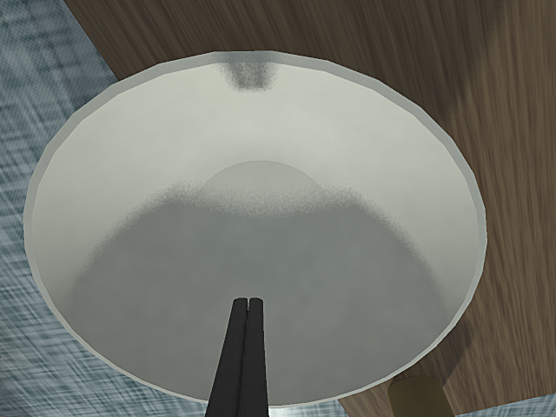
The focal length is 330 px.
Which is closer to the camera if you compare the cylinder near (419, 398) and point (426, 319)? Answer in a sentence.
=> The nearer one is point (426, 319).
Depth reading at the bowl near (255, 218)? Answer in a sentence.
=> I'd say 7.2 in.
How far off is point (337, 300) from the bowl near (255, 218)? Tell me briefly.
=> Looks like 2.8 in.
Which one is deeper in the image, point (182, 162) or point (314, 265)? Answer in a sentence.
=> Point (314, 265) is more distant.
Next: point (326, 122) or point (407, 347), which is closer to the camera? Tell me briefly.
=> Point (326, 122), I think.
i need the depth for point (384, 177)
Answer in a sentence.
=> It's roughly 6.0 in from the lens.
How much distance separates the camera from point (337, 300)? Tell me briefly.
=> Depth: 7.8 in.
